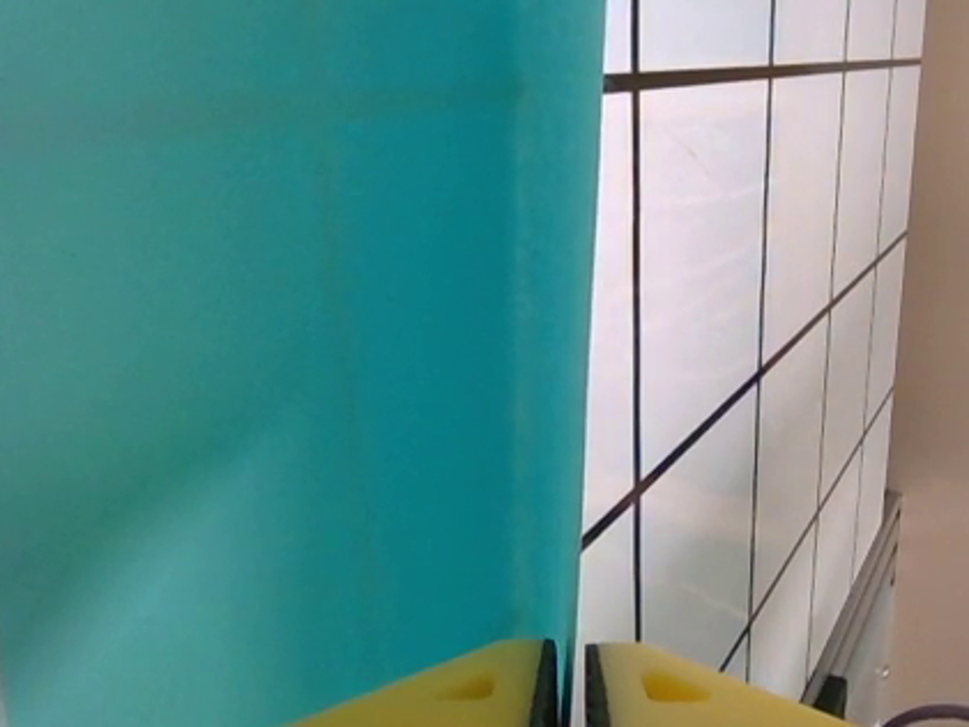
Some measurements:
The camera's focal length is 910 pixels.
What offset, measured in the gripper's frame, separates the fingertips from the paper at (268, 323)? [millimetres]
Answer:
left: 39 mm, then up: 23 mm, then forward: 38 mm
